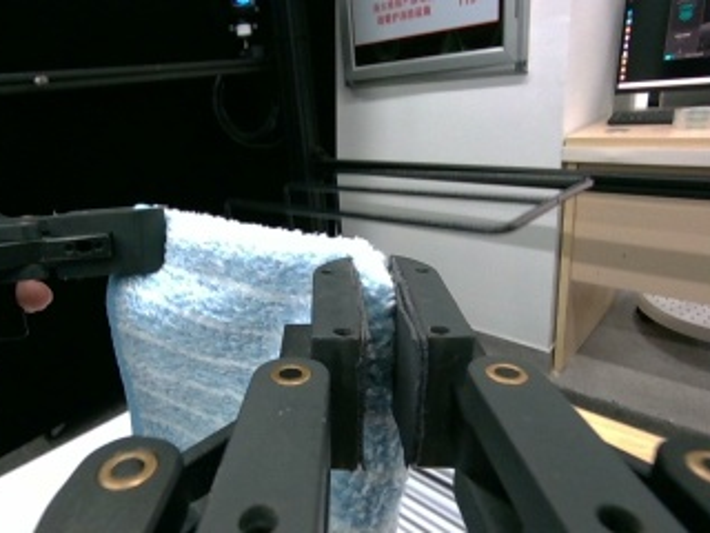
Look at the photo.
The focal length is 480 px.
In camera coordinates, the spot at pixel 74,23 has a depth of 108.6 centimeters.
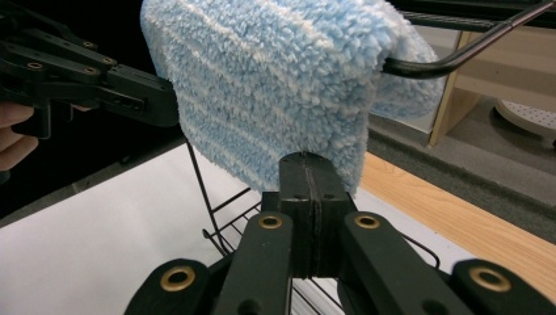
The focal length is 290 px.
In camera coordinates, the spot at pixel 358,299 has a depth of 6.8 centimeters.
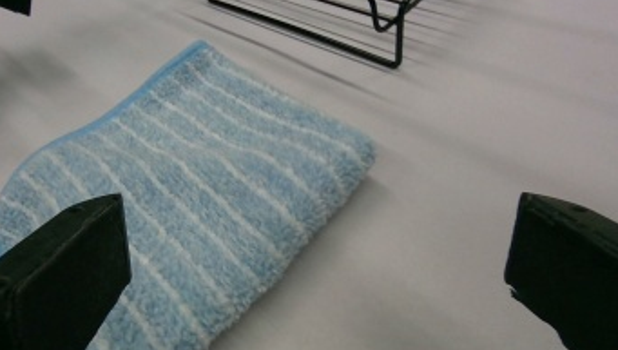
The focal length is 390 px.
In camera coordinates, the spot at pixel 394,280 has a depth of 16.3 centimeters.
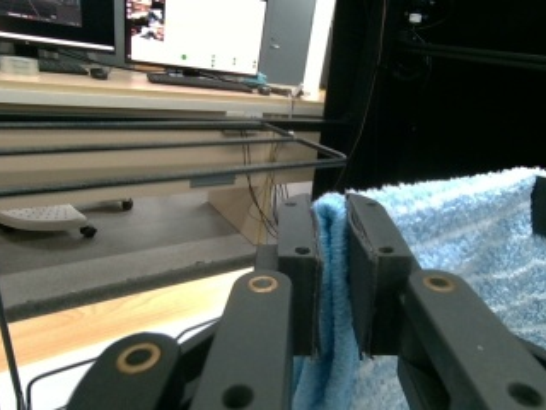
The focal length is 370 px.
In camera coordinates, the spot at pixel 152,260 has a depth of 162.5 centimeters.
